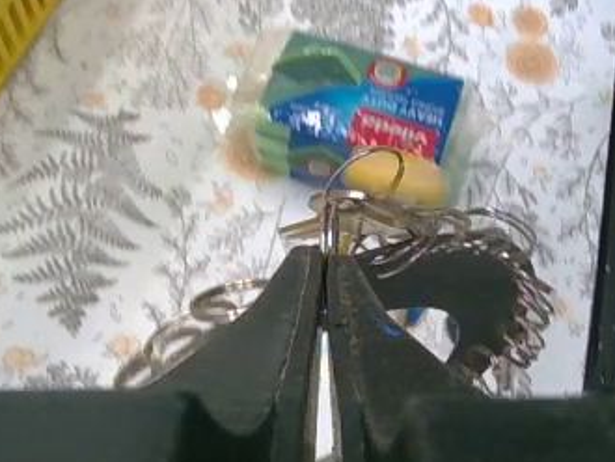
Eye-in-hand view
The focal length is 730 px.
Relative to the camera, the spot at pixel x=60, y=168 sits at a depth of 18.9 inches.
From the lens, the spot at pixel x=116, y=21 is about 21.0 inches away.
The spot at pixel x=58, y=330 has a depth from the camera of 17.1 inches.
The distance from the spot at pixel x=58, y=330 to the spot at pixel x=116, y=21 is 9.2 inches.
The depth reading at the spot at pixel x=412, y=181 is 16.7 inches.
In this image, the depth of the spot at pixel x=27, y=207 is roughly 18.4 inches.
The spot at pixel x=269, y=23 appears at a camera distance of 21.3 inches.
